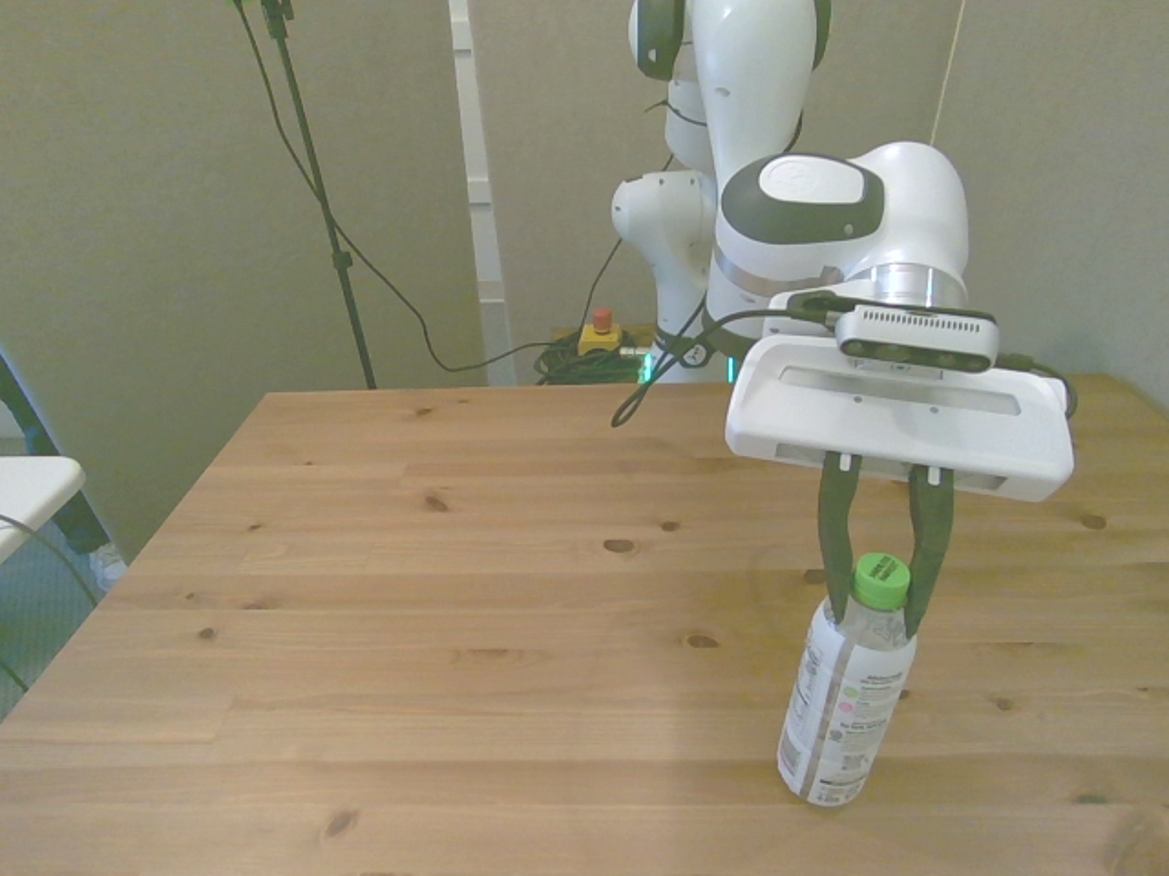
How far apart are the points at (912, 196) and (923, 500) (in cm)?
21.1
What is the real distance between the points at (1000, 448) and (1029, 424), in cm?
2.5
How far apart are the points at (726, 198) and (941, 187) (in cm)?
14.3
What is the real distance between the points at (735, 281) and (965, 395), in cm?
17.4
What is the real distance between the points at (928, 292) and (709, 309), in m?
0.182
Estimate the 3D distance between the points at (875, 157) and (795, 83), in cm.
14.3
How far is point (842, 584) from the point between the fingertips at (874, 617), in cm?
2.5
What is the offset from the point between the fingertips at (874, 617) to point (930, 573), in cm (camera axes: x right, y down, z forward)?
2.9, -2.5, -0.4
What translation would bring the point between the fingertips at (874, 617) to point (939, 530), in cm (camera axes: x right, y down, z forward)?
4.0, -4.8, 0.6
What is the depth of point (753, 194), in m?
0.480
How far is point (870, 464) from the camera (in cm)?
44.9
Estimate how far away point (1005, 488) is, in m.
0.421
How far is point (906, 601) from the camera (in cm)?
39.3
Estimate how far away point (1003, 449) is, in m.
0.411
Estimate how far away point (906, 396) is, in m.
0.439
